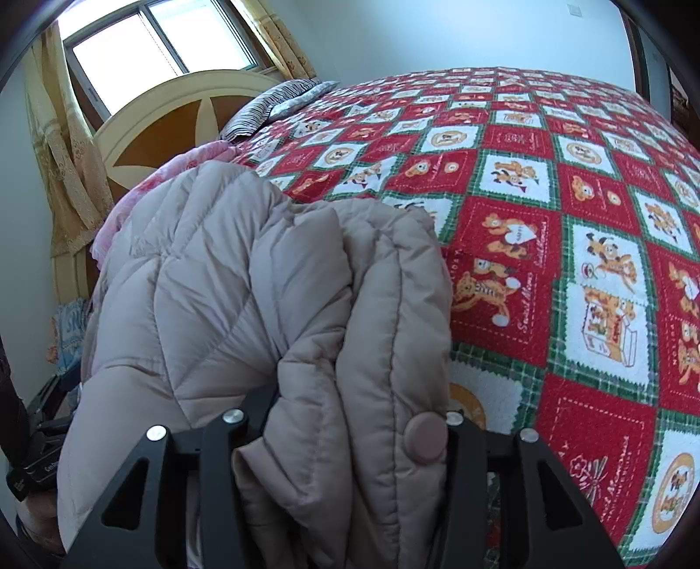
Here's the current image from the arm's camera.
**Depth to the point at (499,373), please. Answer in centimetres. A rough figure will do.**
The point at (499,373) sits about 13 cm away.

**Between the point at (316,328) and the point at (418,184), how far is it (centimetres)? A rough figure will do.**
The distance is about 23 cm.

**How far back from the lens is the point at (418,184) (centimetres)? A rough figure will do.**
It's roughly 26 cm from the lens.

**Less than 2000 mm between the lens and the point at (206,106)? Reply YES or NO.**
YES.

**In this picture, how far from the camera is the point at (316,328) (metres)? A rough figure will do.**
Maybe 0.10 m.

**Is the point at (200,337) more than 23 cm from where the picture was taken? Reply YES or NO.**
NO.

